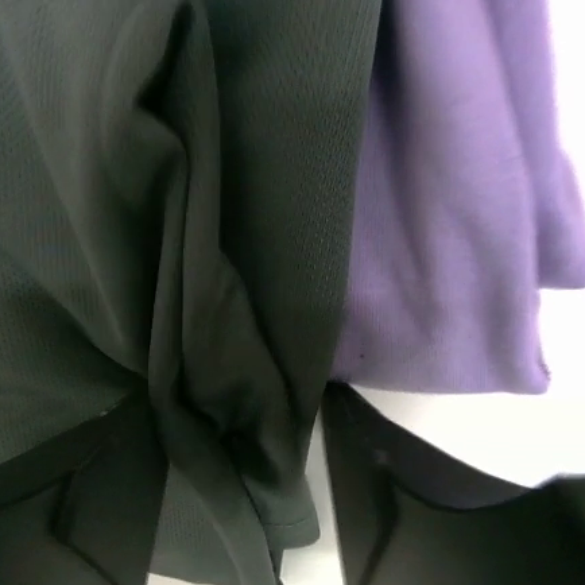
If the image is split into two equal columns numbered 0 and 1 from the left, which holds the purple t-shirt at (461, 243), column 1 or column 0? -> Column 1
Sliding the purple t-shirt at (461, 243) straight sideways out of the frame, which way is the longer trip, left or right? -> Left
